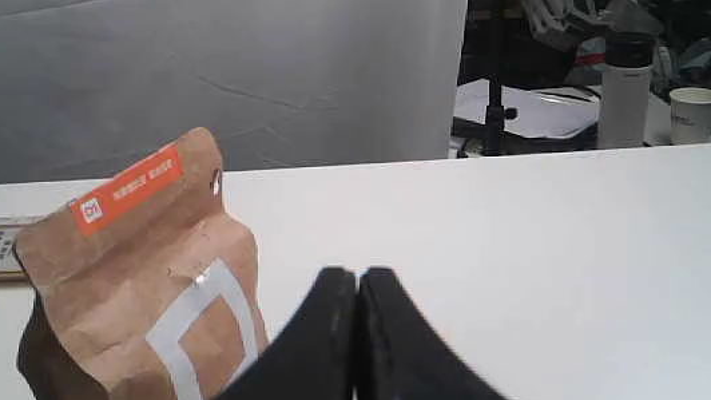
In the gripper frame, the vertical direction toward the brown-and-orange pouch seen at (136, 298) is down.
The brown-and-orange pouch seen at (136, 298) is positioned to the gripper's left.
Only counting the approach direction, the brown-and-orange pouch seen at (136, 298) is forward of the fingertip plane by 162 millimeters.
